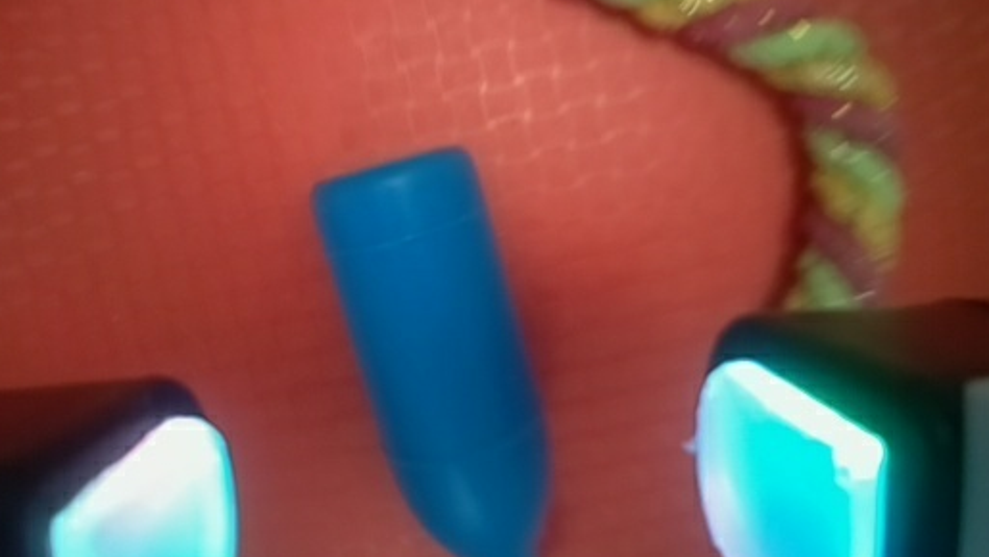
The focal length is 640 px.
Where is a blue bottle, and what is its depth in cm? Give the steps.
Pixel: (406, 231)
Edge pixels: (381, 431), (534, 387)
Apparent size = sqrt((534 - 381)^2 + (431 - 387)^2) = 159 px
Physical size: about 2.9 cm
Distance from the camera = focal length * physical size / apparent size = 640 * 2.9 / 159 = 11.7 cm
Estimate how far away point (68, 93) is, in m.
0.14
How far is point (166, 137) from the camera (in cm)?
13.6
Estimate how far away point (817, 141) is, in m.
0.13
